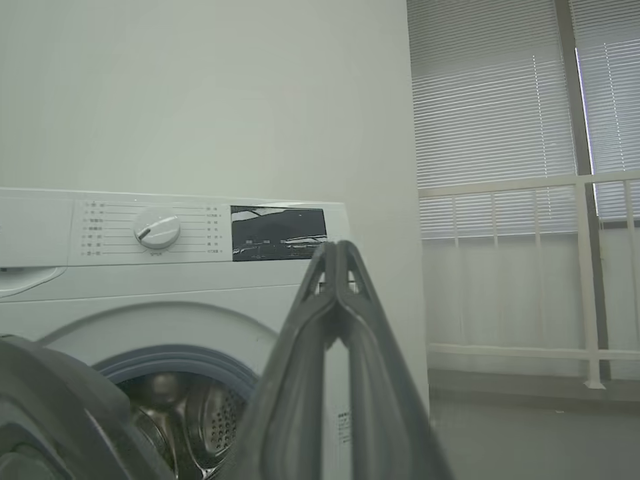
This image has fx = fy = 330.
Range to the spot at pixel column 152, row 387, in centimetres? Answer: roughly 44.7cm
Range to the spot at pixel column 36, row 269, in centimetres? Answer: roughly 39.5cm
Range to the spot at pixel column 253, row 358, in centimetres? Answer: roughly 50.0cm
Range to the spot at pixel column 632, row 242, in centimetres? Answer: roughly 151.5cm
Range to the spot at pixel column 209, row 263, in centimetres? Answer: roughly 47.2cm
